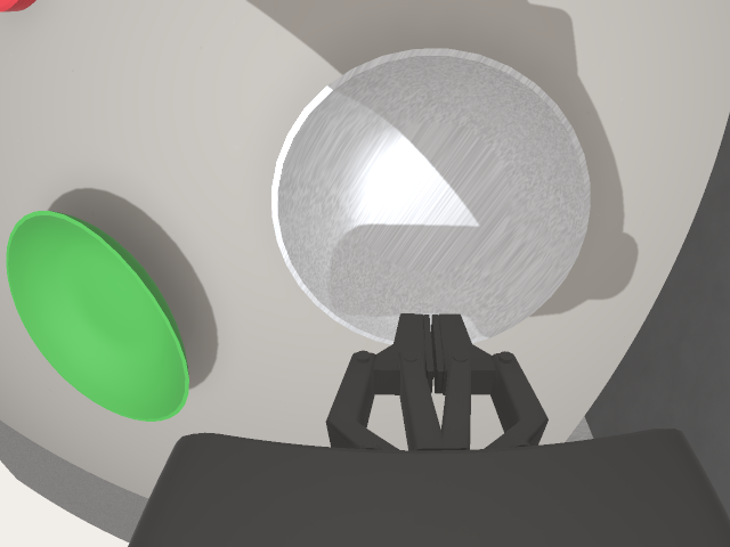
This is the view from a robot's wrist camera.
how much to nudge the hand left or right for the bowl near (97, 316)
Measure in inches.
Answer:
10.1 inches to the left
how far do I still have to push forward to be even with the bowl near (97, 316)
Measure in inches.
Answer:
2.6 inches
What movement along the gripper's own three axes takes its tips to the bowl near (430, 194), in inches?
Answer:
0.1 inches to the right; 1.4 inches up; 2.5 inches forward
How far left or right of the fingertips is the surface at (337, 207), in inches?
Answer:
1.8 inches to the left
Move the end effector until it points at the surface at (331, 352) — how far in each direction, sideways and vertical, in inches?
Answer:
2.3 inches to the left; 2.9 inches down
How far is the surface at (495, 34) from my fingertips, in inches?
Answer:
5.4 inches
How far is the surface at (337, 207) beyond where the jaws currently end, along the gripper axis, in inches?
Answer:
2.4 inches
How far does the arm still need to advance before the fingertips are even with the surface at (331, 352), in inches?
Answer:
2.8 inches
